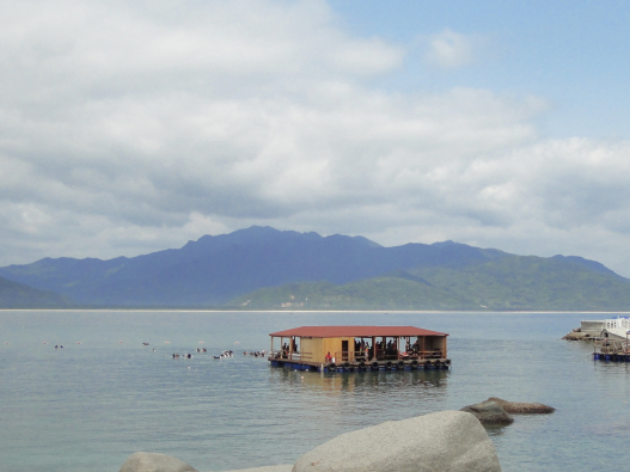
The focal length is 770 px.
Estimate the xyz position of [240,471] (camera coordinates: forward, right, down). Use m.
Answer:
(11.24, -1.09, 3.51)

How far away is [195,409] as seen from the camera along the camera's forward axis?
127ft

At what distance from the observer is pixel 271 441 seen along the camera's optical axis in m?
28.5

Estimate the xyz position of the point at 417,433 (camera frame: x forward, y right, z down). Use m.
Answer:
(8.86, 1.21, 2.34)

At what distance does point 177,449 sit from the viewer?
26.7m

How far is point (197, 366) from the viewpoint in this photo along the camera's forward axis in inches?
2746

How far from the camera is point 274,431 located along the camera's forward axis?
3101 cm

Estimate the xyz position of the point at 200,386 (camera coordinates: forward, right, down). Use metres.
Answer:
(51.23, -7.59, 10.16)

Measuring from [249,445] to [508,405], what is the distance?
15.4 m

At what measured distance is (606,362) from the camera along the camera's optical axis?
72.8 meters

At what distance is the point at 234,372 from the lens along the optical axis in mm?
62754

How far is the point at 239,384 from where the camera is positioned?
52.6 meters

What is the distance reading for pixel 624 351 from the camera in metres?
75.2

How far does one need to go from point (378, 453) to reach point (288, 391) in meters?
40.3
